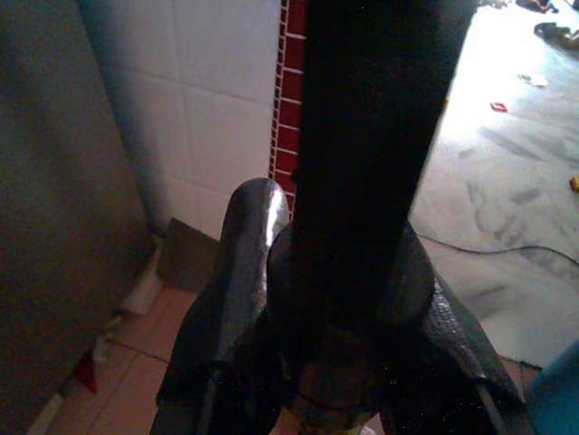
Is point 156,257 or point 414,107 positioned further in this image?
point 156,257

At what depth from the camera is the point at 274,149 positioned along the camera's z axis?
0.68 metres

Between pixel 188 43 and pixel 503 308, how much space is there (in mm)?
971

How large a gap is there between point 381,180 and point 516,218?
139.1 cm

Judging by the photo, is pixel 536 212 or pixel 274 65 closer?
pixel 274 65

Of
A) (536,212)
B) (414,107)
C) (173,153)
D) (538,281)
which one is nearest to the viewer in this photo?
(414,107)

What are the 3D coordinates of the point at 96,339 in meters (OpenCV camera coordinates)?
(-0.434, 0.280, 0.823)

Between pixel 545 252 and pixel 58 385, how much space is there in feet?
4.32

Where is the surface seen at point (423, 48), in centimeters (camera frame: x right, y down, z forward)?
(1.7, -2.1, 4.7)

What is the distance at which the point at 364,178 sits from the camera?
0.05 meters

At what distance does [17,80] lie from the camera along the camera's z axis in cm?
46.4

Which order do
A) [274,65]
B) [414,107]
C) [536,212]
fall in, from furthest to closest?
[536,212] > [274,65] > [414,107]

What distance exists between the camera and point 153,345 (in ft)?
2.72

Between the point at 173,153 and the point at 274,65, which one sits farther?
the point at 173,153

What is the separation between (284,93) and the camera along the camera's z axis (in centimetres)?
59.9

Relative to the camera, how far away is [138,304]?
85.3 cm

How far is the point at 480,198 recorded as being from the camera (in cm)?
128.7

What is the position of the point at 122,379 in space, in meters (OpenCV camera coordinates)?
(-0.357, 0.350, 0.781)

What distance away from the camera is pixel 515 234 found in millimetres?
1179

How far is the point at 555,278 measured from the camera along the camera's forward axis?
106.6cm

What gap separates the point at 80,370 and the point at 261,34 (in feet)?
2.49

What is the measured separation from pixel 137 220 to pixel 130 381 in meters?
0.34
